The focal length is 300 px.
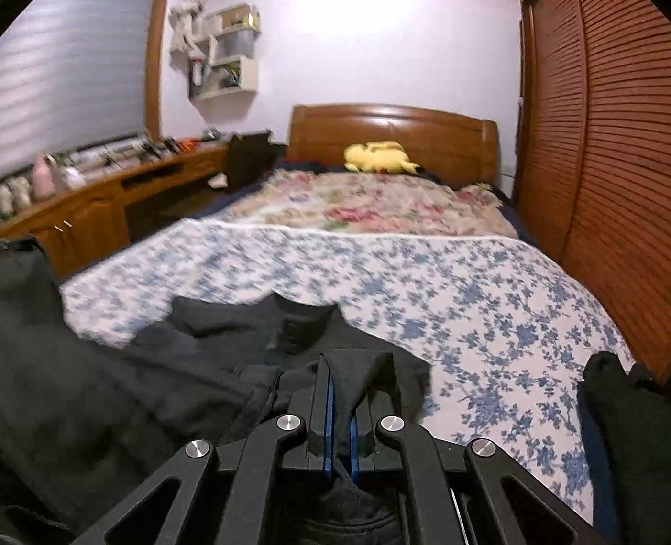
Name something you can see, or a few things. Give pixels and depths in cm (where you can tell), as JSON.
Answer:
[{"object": "floral quilt", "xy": [366, 209]}, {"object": "desk", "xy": [103, 190], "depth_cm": 102.2}, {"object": "jacket", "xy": [117, 376]}]

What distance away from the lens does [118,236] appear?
1.171m

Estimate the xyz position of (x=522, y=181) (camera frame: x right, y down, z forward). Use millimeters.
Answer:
(975, -485, 1282)

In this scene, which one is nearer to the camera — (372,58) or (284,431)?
(284,431)

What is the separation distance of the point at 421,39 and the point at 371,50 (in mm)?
361

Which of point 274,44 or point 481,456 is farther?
point 274,44

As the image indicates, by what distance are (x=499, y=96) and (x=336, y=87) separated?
1.130 meters

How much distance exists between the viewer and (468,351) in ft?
1.304

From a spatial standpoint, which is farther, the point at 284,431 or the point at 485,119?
the point at 485,119

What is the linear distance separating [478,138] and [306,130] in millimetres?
1185

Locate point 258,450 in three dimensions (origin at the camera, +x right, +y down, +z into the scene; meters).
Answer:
(-0.020, 0.046, 0.065)

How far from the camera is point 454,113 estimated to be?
1673 millimetres

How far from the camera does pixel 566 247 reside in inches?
31.23

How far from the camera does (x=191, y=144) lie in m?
1.685

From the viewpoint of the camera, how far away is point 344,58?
5.480ft

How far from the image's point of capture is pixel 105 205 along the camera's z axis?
3.466ft

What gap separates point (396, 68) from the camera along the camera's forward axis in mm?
1636

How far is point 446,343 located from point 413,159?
166.8cm
